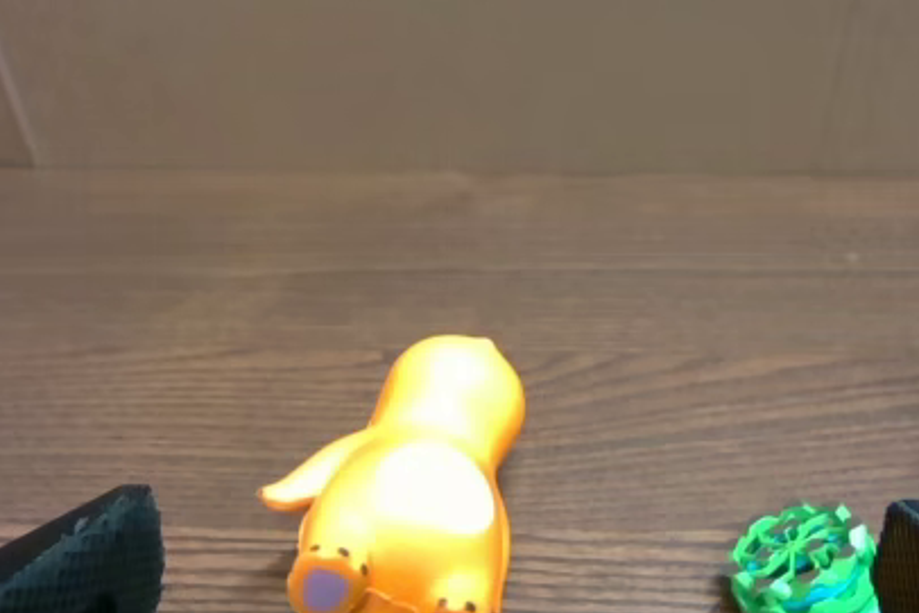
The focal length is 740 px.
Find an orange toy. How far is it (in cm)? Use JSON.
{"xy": [397, 577], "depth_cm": 21.7}
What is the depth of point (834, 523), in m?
0.262
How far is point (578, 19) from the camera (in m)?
0.551
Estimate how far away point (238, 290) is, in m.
0.458
